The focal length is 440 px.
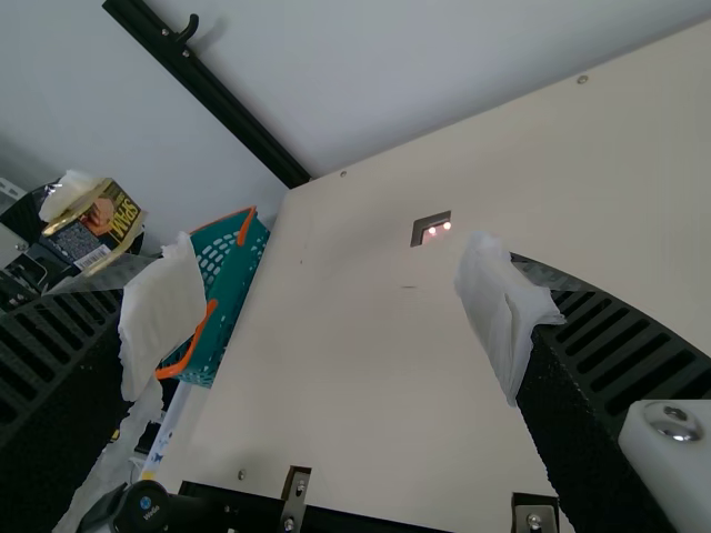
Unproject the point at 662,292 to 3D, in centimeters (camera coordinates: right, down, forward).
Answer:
(28.5, 2.5, 40.2)

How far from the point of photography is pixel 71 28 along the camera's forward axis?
790 millimetres

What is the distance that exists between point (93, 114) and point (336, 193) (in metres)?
0.600

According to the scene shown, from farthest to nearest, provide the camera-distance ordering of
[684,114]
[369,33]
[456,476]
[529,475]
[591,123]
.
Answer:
[369,33]
[591,123]
[684,114]
[456,476]
[529,475]

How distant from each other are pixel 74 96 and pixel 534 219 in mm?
969

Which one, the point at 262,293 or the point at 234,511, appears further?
the point at 262,293

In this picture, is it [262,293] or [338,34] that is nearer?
[338,34]

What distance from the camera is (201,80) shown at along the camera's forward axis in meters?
0.785

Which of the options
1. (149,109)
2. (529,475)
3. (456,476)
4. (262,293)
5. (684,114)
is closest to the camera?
(529,475)

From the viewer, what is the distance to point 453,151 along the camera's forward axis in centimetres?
70.1

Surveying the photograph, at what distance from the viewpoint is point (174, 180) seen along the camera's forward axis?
1.109 metres

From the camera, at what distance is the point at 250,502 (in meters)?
0.559

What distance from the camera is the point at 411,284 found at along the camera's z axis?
1.961ft

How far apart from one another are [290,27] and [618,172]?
0.540m

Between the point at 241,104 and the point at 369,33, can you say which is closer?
the point at 369,33

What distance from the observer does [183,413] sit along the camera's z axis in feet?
2.609

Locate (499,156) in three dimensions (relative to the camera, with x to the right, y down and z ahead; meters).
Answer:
(0.208, -0.159, 0.631)

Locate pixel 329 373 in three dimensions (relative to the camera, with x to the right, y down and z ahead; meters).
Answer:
(-0.037, 0.148, 0.597)

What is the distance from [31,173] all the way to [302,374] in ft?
3.640

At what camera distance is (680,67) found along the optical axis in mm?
527

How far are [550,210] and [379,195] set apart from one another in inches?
12.03

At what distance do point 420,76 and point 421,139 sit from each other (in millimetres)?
104

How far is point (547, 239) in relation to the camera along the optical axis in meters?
0.508
